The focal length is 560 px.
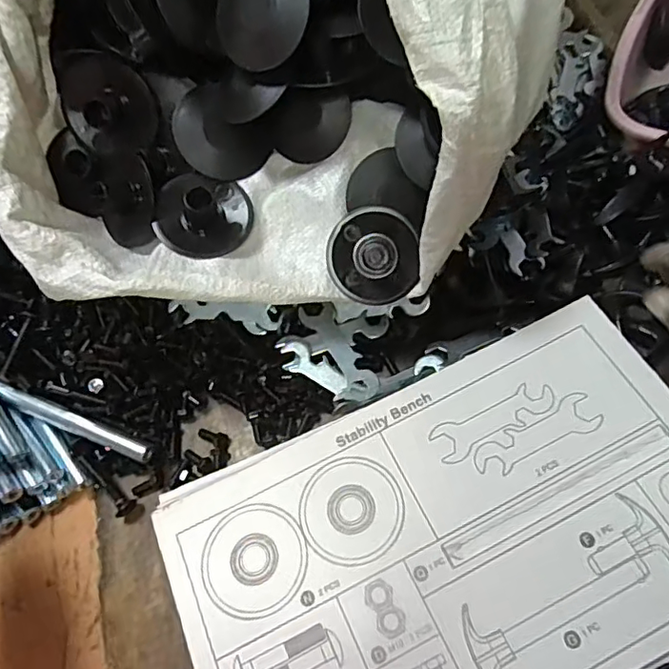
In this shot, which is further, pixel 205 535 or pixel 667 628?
pixel 205 535

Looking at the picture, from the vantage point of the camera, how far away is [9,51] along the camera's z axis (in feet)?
1.328

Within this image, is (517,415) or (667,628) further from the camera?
(517,415)

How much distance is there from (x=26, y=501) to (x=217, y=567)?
18.4 cm

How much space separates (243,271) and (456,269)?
177 millimetres

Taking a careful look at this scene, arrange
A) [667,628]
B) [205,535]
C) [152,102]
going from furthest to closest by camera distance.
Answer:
[152,102], [205,535], [667,628]

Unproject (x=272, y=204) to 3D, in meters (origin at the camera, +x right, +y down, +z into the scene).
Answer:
(-0.047, -0.099, 0.436)

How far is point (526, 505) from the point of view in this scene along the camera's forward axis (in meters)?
0.366

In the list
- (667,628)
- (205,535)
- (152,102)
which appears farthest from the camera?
(152,102)

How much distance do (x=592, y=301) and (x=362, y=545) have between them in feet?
0.838

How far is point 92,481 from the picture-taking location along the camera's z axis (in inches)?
17.74

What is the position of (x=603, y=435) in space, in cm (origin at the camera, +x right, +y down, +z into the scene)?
(18.9, 7.1, 37.9)

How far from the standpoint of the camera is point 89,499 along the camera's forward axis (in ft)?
1.497

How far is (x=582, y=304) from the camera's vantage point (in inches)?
16.98

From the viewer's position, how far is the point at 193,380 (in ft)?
1.544

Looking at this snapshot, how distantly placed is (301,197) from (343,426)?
6.96 inches

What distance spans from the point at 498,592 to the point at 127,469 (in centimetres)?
30.1

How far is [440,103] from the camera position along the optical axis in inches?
12.37

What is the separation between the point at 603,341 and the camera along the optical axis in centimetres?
41.2

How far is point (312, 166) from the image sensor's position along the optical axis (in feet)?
1.425

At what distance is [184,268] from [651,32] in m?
0.542

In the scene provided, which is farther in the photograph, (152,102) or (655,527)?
(152,102)

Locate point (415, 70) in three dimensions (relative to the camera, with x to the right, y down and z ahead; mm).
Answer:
(47, -150, 322)
